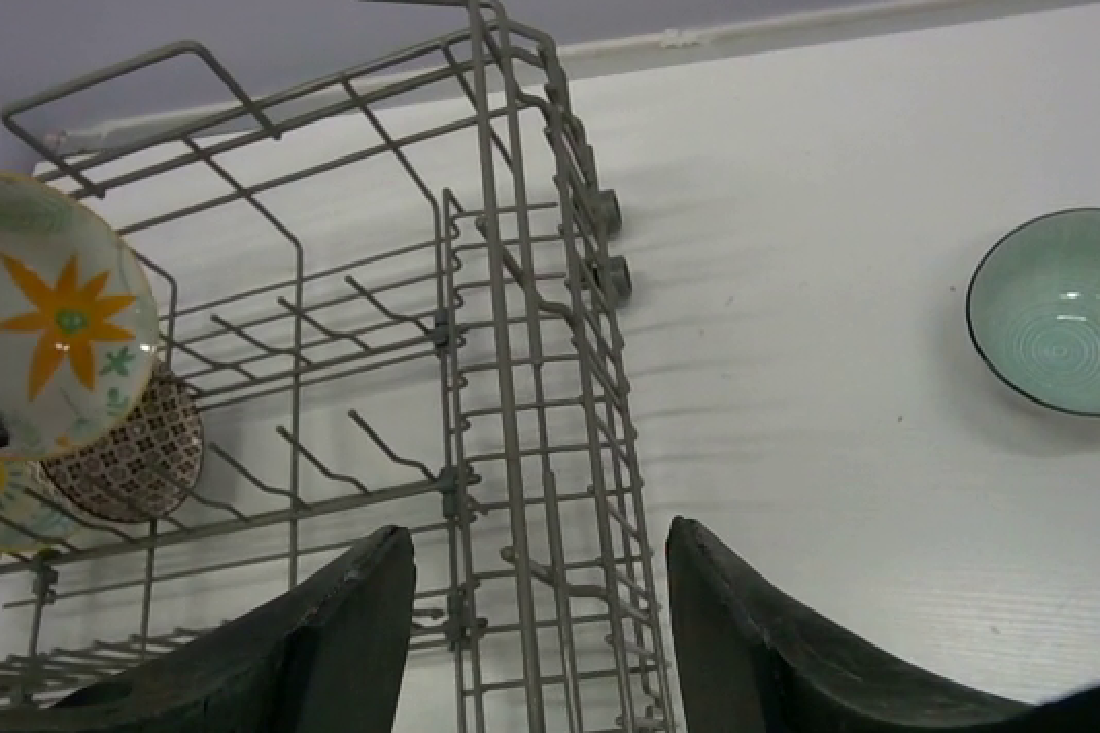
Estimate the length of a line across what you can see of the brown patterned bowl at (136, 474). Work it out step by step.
Physical size ≈ 9.6 cm
Edges: (82, 508), (197, 410)
Size in pixels = √((197 − 82)² + (508 − 410)²) = 151 px
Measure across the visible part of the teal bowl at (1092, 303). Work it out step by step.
Physical size ≈ 10.4 cm
Edges: (1094, 208), (1094, 414)
Size in pixels = 414 − 208 = 206 px
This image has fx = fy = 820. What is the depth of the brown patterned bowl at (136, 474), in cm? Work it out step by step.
Distance from the camera = focal length × physical size ÷ size in pixels = 820 × 9.6 ÷ 151 = 52.1 cm
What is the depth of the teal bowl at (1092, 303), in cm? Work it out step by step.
Distance from the camera = focal length × physical size ÷ size in pixels = 820 × 10.4 ÷ 206 = 41.4 cm
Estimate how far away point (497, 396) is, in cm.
50.9
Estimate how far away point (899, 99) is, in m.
0.518
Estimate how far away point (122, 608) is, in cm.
53.1
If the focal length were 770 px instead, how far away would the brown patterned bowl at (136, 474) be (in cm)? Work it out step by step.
Distance from the camera = focal length × physical size ÷ size in pixels = 770 × 9.6 ÷ 151 = 49.0 cm
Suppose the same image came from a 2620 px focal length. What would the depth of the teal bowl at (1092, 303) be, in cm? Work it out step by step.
Distance from the camera = focal length × physical size ÷ size in pixels = 2620 × 10.4 ÷ 206 = 132.3 cm
